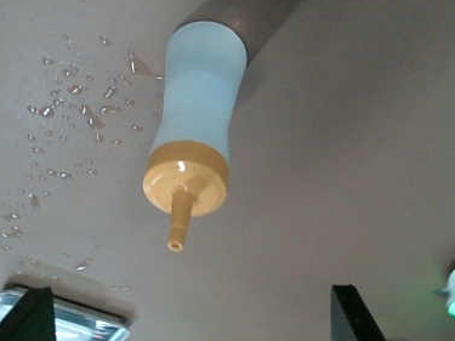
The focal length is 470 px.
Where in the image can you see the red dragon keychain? Not in the image.
